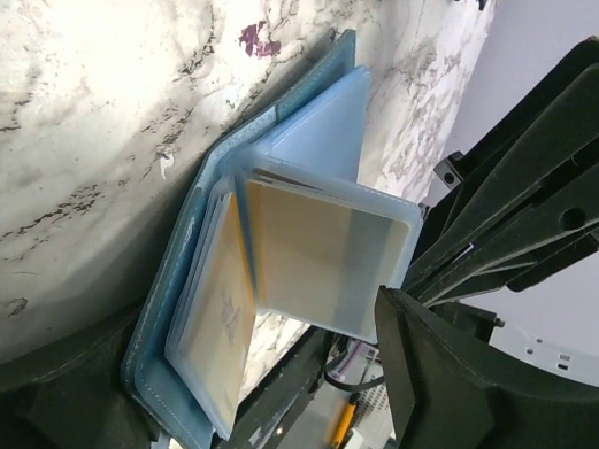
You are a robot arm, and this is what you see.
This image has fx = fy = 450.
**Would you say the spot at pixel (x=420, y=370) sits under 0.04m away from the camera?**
No.

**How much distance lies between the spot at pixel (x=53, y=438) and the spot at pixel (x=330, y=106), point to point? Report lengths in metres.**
Roughly 0.140m.

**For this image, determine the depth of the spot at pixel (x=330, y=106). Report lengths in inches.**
6.8in or so.

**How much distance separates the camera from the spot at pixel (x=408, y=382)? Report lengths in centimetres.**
The camera is 11.2cm from the spot at pixel (x=408, y=382).

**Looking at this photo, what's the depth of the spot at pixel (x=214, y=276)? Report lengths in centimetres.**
Approximately 12.6cm.

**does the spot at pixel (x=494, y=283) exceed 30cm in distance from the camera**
No.

